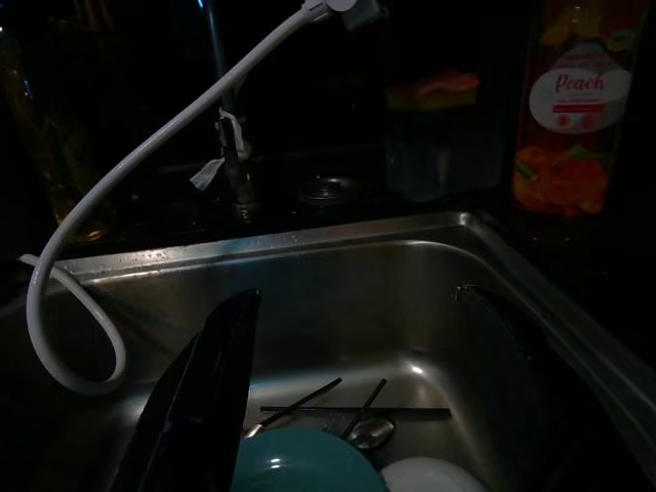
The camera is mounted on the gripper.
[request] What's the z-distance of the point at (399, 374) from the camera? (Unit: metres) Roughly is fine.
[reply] 0.53 m from the camera.
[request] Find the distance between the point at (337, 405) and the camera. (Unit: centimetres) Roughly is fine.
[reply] Depth: 52 cm.
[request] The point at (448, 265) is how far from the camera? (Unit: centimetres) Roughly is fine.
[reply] The camera is 46 cm from the point at (448, 265).
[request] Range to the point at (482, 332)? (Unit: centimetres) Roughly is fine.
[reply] It's 10 cm away.
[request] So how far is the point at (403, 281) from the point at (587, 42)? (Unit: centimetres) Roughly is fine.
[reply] Roughly 29 cm in a straight line.
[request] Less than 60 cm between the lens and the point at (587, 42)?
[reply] yes
